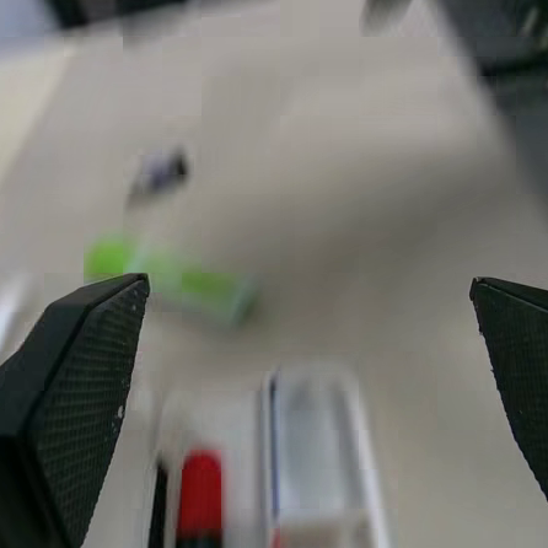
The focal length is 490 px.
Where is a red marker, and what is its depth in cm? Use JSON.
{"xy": [199, 520], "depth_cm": 19.8}
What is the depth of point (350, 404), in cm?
22.2
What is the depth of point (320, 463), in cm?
20.7
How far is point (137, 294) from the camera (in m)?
0.096
